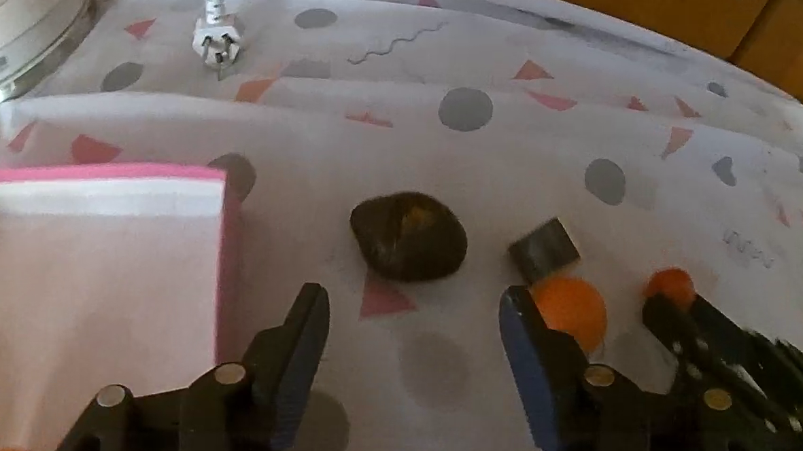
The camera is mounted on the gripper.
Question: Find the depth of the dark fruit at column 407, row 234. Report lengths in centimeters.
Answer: 16.7

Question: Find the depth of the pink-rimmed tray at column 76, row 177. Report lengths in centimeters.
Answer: 14.7

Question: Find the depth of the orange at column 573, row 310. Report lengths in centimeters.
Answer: 15.1

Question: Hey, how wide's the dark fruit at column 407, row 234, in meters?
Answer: 0.044

